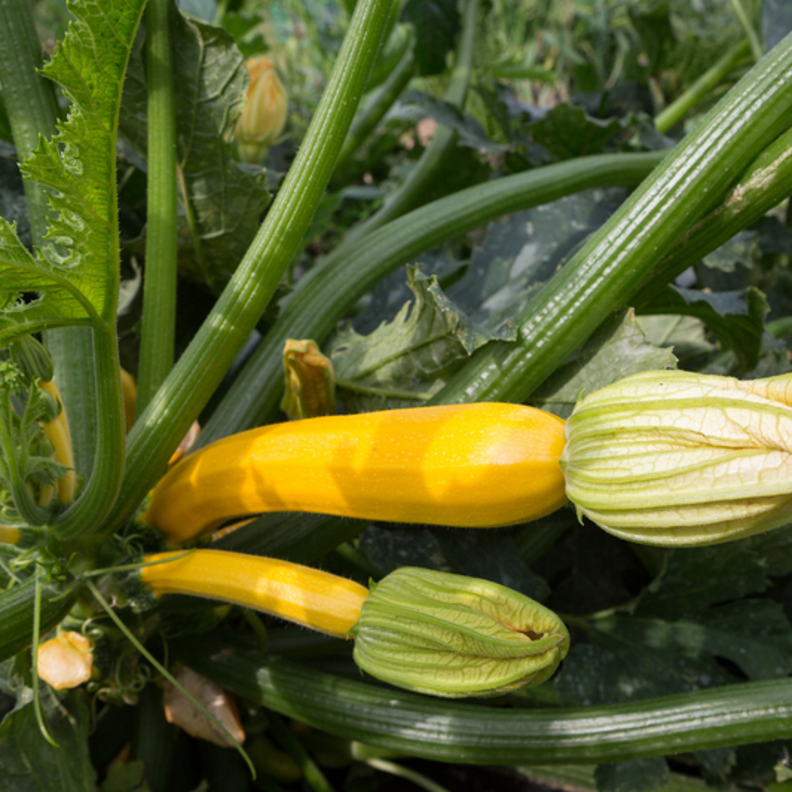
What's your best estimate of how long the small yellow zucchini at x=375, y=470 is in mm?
approximately 131 millimeters
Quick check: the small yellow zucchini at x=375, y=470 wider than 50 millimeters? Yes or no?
no
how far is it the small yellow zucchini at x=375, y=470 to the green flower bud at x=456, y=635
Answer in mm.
approximately 60 millimeters
